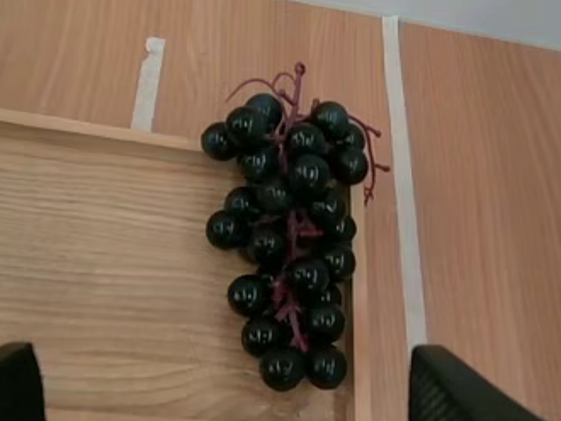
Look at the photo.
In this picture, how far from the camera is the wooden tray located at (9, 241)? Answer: 0.334 meters, roughly.
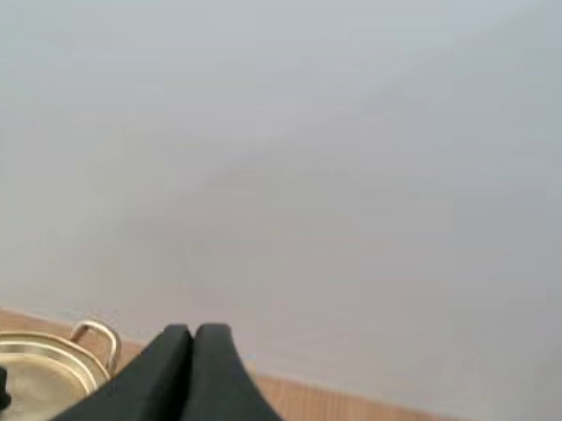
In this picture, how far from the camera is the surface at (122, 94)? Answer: 0.497 meters, roughly.
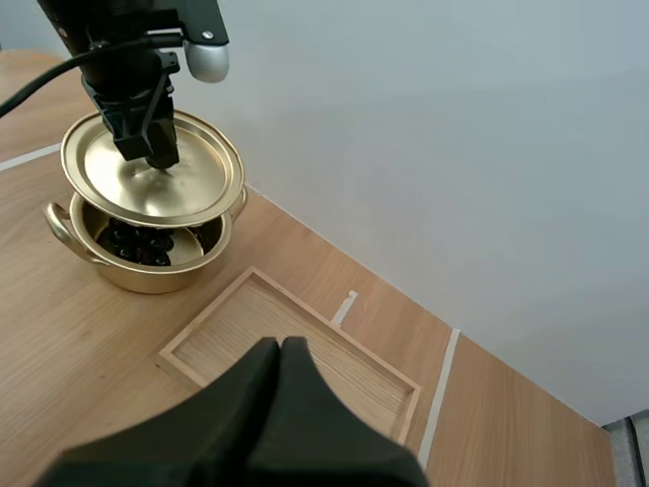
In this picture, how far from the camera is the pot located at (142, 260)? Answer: 0.412 meters, roughly.
